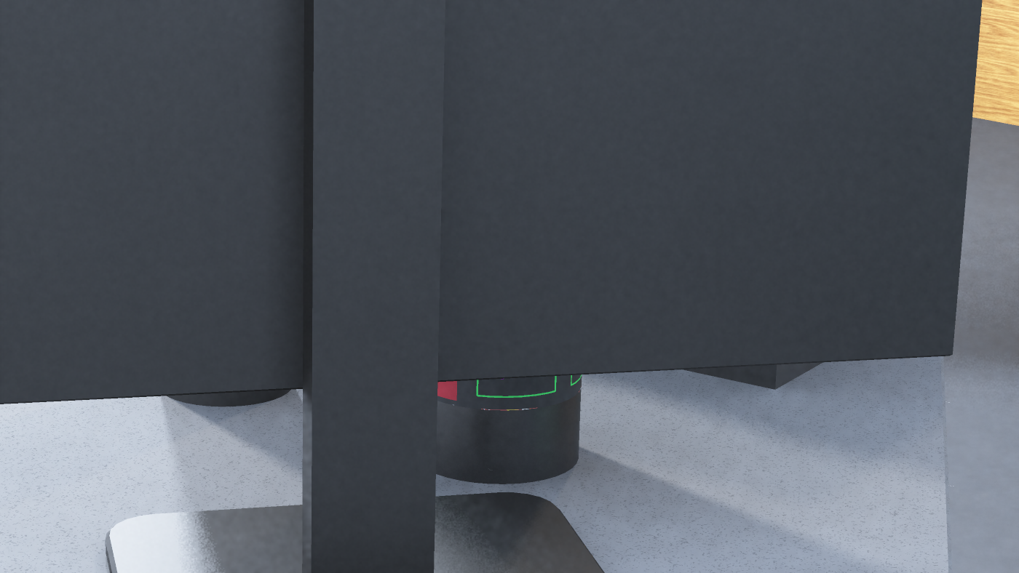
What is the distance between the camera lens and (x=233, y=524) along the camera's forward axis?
44.16 inches

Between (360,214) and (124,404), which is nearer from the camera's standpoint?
(360,214)

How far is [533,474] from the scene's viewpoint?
1214 mm

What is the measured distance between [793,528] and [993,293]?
2.689 m

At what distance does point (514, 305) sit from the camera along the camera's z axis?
1.053 meters

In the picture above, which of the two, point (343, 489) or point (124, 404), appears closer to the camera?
point (343, 489)

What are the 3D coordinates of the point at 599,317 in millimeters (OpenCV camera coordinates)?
(40, 14, 1064)

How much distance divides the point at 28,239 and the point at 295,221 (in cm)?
11.3

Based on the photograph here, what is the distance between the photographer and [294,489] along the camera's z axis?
119.6 centimetres

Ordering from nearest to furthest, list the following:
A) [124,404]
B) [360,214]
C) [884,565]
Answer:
[360,214], [884,565], [124,404]

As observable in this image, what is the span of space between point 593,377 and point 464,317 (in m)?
0.344

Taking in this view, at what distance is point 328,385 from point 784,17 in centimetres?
25.9

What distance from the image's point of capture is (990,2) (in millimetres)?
5017

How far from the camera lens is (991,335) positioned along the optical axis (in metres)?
3.553

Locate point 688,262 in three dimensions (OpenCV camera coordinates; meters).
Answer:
(0.081, -0.011, 1.067)

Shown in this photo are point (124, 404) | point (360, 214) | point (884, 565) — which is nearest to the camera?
point (360, 214)

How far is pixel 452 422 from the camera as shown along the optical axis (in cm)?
120.8

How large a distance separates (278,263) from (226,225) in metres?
0.028

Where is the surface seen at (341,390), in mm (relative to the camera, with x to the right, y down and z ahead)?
(-72, 45, 1016)

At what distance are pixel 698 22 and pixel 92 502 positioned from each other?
38.9 cm

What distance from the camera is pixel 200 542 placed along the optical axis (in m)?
1.099

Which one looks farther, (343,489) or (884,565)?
(884,565)

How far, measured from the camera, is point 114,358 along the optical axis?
3.331 feet
